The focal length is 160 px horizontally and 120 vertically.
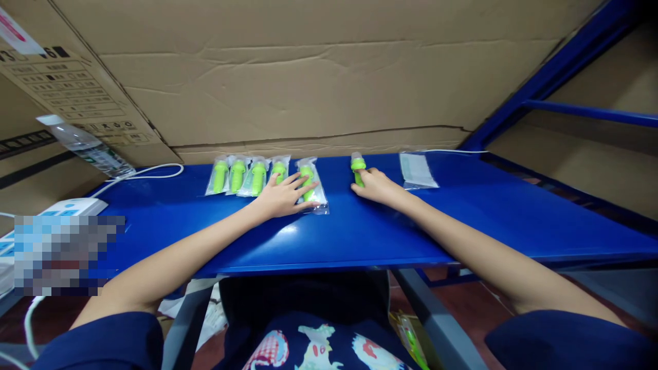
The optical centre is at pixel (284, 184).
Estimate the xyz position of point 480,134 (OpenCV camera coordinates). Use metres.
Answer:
(0.555, -0.189, 0.461)

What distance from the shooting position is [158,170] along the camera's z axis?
504 millimetres

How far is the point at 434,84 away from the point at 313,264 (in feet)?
1.871

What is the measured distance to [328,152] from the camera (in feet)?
1.678

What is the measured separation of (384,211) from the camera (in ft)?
1.054

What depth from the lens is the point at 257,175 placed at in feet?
1.397

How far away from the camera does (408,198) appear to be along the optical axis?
26.8 cm

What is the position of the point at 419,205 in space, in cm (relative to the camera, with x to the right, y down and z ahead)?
(21.7, 4.1, 25.9)

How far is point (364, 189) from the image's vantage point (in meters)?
0.321

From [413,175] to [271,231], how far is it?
392 mm

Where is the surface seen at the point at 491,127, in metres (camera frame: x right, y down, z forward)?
(0.558, -0.204, 0.438)

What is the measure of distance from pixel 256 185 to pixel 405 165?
0.412 m

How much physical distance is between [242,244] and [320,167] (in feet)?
0.981

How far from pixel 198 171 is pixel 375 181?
50.6 cm

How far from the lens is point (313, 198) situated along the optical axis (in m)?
0.348

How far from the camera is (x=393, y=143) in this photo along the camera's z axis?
0.504 m

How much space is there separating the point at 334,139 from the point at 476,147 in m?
0.425

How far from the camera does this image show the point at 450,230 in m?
0.236
